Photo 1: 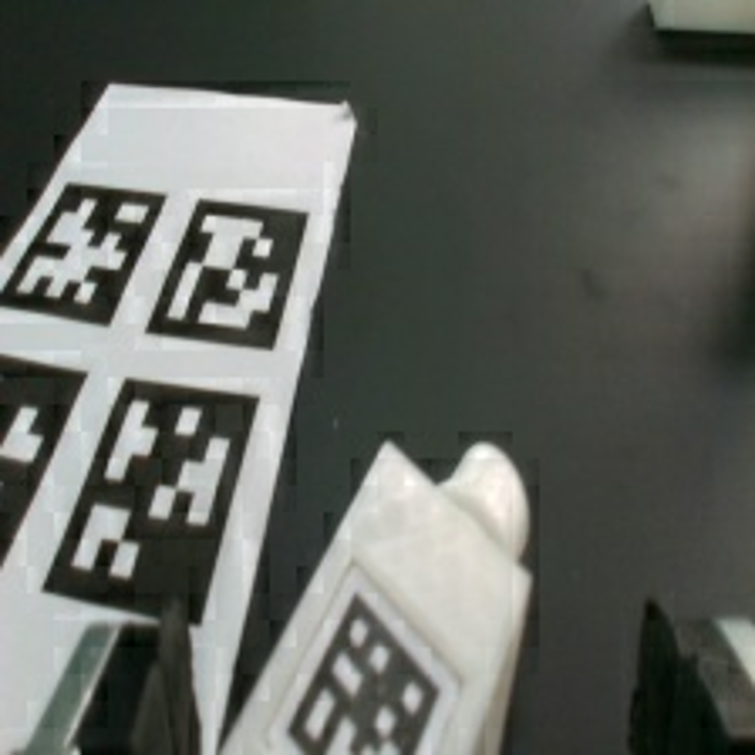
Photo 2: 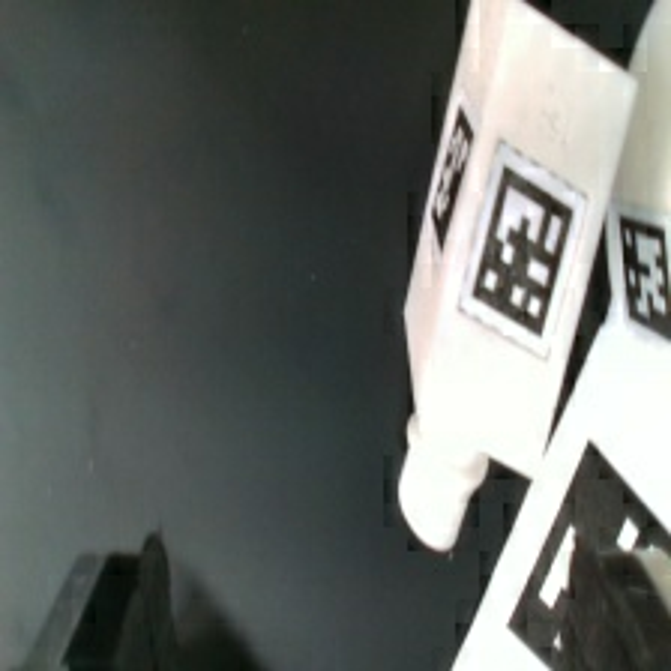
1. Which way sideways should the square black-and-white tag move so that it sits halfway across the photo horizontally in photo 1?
Right
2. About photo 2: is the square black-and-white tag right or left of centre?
Right
